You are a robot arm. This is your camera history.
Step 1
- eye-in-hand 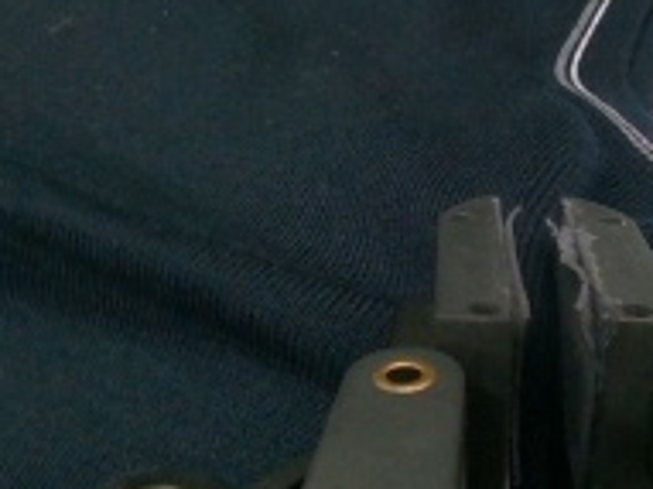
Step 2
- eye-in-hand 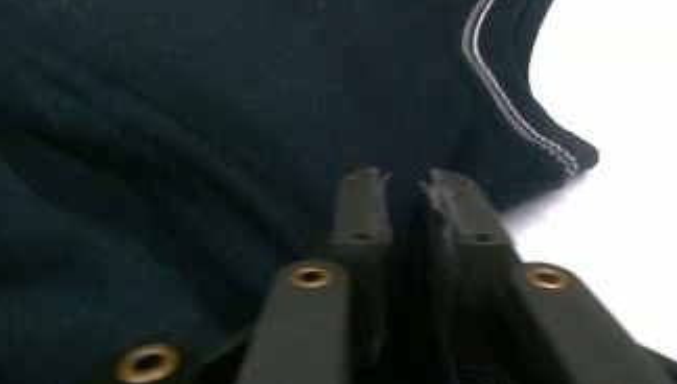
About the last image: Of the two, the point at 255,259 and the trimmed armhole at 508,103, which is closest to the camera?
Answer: point at 255,259
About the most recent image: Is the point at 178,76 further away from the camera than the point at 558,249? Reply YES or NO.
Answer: YES.
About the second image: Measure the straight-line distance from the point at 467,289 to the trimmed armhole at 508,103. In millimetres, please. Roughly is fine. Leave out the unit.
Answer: 114
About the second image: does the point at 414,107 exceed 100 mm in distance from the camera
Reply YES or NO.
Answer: YES.
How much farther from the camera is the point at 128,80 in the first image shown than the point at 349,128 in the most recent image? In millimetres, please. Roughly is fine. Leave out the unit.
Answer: 85
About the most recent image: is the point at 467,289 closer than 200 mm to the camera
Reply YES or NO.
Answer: YES.
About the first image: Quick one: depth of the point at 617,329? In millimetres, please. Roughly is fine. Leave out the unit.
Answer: 75
